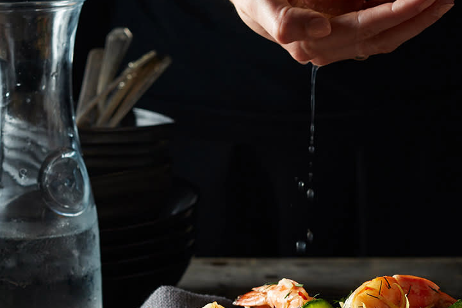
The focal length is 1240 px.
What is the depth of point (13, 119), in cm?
86.6
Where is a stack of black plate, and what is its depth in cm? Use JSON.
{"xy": [139, 212], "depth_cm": 101.3}
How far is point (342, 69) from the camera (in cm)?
132.4
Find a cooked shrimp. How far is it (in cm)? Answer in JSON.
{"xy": [394, 299], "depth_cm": 79.4}
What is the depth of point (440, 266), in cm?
115.5
